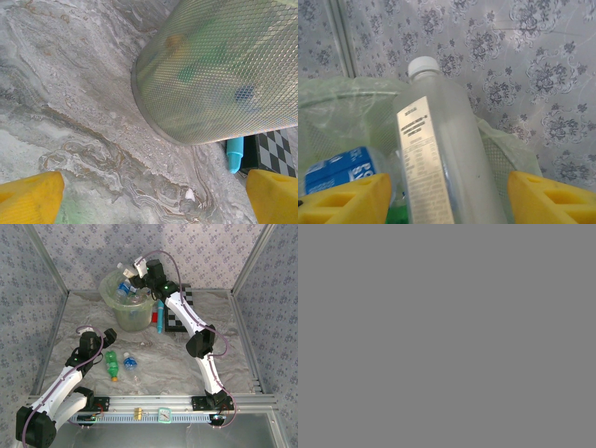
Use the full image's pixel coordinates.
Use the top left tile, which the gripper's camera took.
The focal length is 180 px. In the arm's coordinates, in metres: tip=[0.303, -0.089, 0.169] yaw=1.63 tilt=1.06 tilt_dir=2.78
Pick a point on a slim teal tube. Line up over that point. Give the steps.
Slim teal tube: at (235, 158)
Where the gripper would land: (74, 193)
Gap right in the picture ≈ 0.293 m
Gap up in the picture ≈ 0.075 m
Picture right, in the arm's axes = (cos(yaw), sin(yaw)) = (cos(1.63), sin(1.63)) = (-0.059, 0.998)
Picture up, in the arm's axes = (-sin(yaw), cos(yaw)) = (-0.998, -0.059)
Move = gap right × picture right + gap up × picture up = 0.293 × (-0.059, 0.998) + 0.075 × (-0.998, -0.059) = (-0.092, 0.288) m
Target = tip + move = (0.303, -0.089) + (-0.092, 0.288) = (0.211, 0.199) m
Distance to move = √((-0.092)² + 0.288²) = 0.302 m
Lined up to begin with (within 0.02 m)? 0.302 ≥ 0.02, so no
